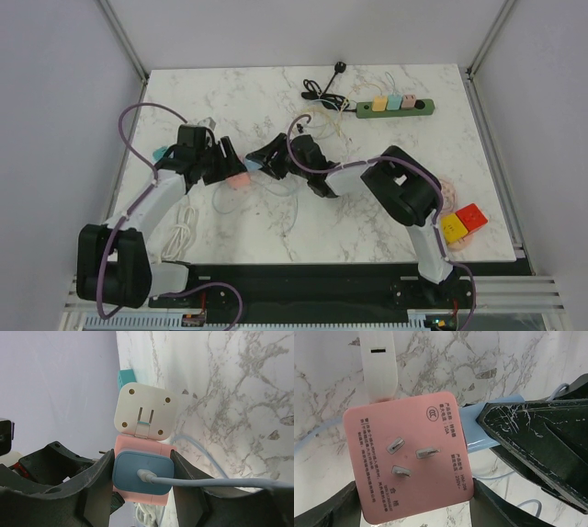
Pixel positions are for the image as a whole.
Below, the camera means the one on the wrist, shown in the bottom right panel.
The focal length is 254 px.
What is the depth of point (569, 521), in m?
0.39
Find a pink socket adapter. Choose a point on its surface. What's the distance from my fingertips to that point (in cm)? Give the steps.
Where the fingertips would meet: at (416, 487), depth: about 14.9 cm
Pink socket adapter: at (406, 458), depth: about 12.9 cm
Ahead = object depth - fingertip depth = 12.9 - 14.9 = -2.0 cm
Right of the fingertips: about -0.5 cm
Down from the fingertips: about -1.7 cm
Total distance = sqrt(ahead^2 + right^2 + down^2) = sqrt((-2.0)^2 + (-0.5)^2 + (-1.7)^2) = 2.7 cm
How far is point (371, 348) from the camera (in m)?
0.15
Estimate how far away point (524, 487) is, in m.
0.32
